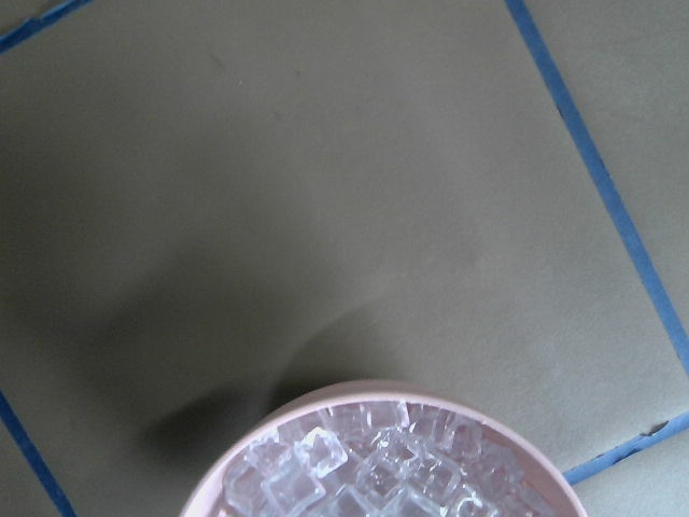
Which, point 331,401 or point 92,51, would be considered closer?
point 331,401

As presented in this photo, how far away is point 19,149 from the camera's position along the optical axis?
0.998 feet

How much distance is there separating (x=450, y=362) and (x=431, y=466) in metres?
0.071

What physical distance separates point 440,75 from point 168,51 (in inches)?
6.44

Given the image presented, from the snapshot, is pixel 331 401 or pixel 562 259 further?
pixel 562 259

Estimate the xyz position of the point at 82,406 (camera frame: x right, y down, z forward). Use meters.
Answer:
(-0.170, 0.097, 0.321)

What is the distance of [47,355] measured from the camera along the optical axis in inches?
12.50

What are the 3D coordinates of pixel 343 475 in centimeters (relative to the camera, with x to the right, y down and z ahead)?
(-0.1, 11.5, 26.2)

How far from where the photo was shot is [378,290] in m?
0.311

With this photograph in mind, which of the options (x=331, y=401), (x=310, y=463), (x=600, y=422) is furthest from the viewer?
(x=600, y=422)

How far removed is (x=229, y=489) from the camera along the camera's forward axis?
267mm

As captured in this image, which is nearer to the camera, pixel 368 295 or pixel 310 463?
pixel 310 463

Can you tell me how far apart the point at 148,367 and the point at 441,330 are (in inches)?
7.41

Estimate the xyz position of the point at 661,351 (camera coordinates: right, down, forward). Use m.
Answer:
(0.199, 0.060, 0.312)

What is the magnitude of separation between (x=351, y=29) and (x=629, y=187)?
19.3cm

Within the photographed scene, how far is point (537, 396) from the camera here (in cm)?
31.6

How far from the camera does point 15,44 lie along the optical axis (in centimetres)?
29.7

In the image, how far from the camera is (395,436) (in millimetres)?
262

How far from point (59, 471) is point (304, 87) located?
0.293m

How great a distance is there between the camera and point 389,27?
0.969ft

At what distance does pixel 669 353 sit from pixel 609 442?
0.221 ft

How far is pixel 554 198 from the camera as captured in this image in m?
0.303

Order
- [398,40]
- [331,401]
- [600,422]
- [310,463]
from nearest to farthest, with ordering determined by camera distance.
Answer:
[331,401] < [310,463] < [398,40] < [600,422]
